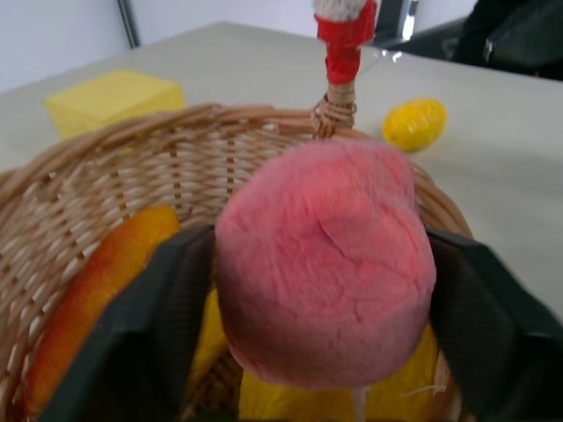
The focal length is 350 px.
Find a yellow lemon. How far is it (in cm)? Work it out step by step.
Position in the image: (413, 123)
Edge pixels: (385, 140), (445, 110)
Apparent size = √((445 − 385)² + (140 − 110)²) = 67 px
True size ≈ 6.7 cm
Distance from the camera = focal length × true size / apparent size = 350 × 6.7 / 67 = 35.0 cm
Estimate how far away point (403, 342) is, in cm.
8.0
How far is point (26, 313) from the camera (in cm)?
16.5
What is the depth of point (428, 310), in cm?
8.4
